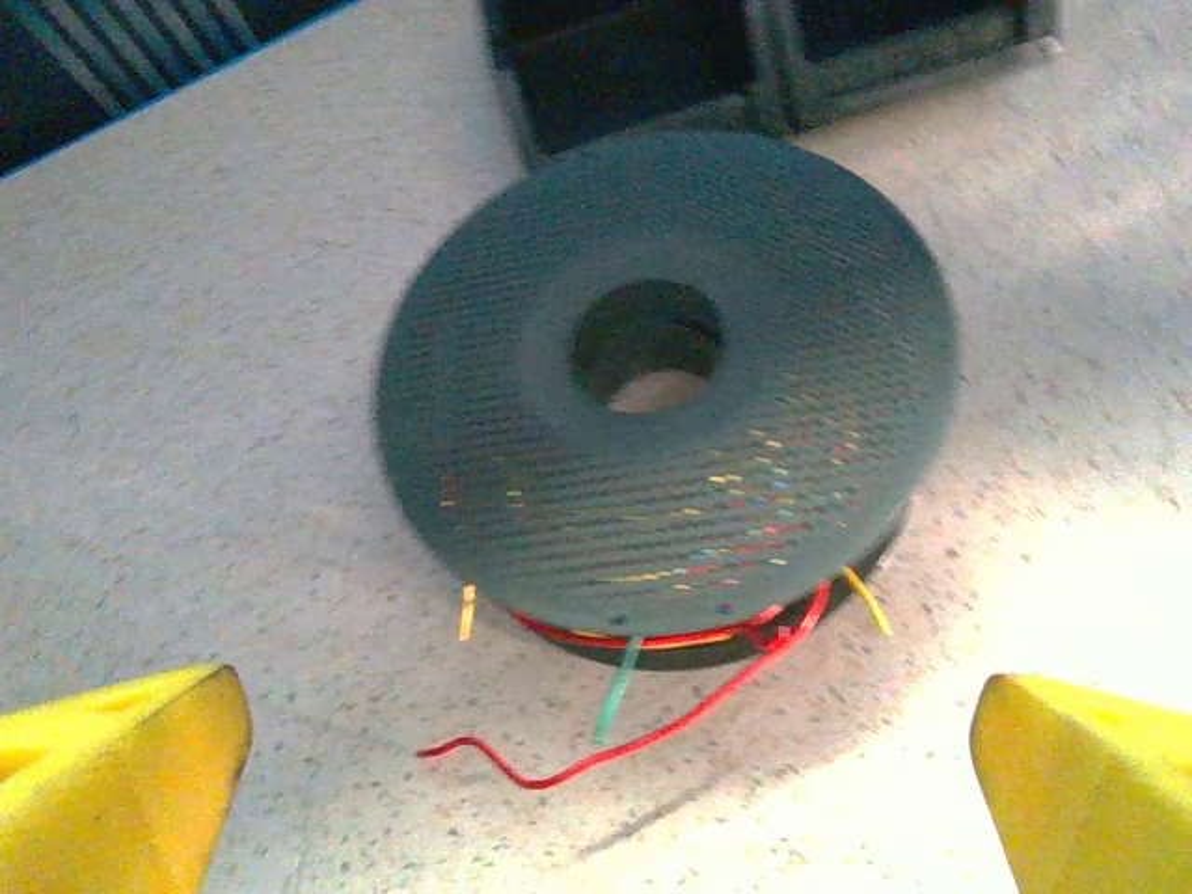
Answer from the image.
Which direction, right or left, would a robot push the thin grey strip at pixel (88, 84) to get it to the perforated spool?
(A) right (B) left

A

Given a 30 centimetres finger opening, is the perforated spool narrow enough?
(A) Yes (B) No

A

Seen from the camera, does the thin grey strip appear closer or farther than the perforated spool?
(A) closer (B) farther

B

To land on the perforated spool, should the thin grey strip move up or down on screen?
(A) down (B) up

A

